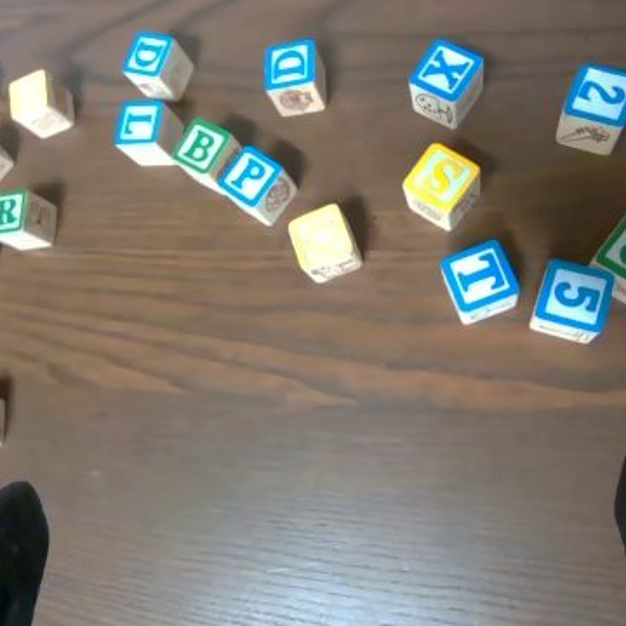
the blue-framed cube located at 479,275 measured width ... 3.1 centimeters
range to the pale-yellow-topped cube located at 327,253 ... 30.2 centimeters
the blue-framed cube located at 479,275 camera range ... 27.6 centimeters
